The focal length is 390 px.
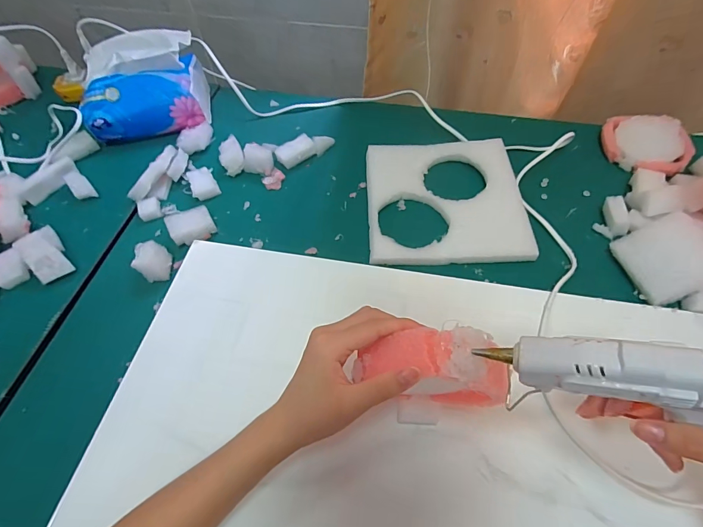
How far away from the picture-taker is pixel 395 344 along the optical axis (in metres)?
0.255

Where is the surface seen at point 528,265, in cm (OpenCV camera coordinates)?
(18.9, 0.1, 42.1)

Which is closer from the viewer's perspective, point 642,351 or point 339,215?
point 642,351

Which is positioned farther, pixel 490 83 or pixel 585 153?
pixel 490 83

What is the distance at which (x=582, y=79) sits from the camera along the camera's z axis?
0.611 m

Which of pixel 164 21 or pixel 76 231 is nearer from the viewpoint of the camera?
pixel 76 231

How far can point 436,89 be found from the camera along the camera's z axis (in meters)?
0.681

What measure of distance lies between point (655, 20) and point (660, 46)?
4.0 centimetres

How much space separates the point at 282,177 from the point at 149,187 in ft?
0.528

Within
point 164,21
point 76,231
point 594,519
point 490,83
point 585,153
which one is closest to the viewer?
point 594,519

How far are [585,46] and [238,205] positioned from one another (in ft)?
1.596

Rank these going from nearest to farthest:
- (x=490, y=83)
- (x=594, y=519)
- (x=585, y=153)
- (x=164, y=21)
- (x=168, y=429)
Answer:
1. (x=594, y=519)
2. (x=168, y=429)
3. (x=585, y=153)
4. (x=490, y=83)
5. (x=164, y=21)

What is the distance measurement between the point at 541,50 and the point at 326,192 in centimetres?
35.5

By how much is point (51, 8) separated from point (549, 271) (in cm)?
100.4

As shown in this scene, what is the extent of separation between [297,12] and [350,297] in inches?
19.39

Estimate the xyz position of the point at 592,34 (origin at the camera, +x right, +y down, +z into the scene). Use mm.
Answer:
(299, -286, 486)

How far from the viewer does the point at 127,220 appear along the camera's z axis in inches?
18.50

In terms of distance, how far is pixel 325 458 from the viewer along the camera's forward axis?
12.29 inches

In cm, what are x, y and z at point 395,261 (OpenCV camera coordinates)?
(4.8, -0.2, 42.7)

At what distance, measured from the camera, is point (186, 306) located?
0.405 meters

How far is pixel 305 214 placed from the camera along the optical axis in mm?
478

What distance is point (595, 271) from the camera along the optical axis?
1.358ft

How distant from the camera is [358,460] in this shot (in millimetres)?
315
